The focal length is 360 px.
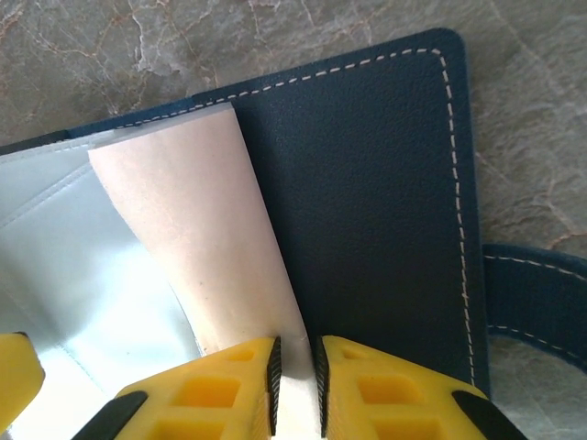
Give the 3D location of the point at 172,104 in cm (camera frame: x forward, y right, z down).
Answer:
(8.8, -3.1, -2.8)

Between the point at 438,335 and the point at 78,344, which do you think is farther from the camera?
the point at 78,344

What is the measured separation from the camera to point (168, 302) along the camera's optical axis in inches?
4.19

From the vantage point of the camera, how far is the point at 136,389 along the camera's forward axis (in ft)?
0.210

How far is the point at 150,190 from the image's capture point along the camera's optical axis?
73 millimetres

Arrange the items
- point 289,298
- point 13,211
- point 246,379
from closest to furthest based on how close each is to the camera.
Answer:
point 246,379
point 289,298
point 13,211

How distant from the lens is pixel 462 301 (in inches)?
2.98

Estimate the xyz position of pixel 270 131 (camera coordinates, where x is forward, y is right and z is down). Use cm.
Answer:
(7.9, -0.6, -1.9)

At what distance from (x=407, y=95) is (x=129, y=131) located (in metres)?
0.070

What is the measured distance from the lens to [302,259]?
0.086 metres

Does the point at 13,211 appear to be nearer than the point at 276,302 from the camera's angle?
No

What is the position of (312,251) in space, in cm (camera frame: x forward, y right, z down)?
(8.5, 0.4, 0.8)

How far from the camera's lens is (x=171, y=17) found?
0.278 ft

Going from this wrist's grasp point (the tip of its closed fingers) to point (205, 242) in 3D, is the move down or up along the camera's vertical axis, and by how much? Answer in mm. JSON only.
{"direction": "up", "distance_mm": 30}

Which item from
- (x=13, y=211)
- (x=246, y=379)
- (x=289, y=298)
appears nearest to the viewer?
(x=246, y=379)

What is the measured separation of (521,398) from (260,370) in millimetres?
61

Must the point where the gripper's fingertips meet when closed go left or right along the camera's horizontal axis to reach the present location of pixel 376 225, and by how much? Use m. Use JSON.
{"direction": "right", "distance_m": 0.017}

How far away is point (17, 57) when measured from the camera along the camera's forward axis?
10.6 cm

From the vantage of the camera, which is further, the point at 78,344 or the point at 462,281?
the point at 78,344

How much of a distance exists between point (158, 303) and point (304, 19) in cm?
8.7

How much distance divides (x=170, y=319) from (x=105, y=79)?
0.071 meters

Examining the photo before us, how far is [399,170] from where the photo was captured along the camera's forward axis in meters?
0.072

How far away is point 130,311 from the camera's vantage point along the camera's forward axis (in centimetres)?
11.4

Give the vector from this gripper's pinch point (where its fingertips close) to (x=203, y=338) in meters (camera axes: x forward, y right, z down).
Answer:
(0.002, -0.026, -0.003)

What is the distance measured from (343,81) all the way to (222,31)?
0.104ft

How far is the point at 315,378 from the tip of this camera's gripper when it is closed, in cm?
0.9
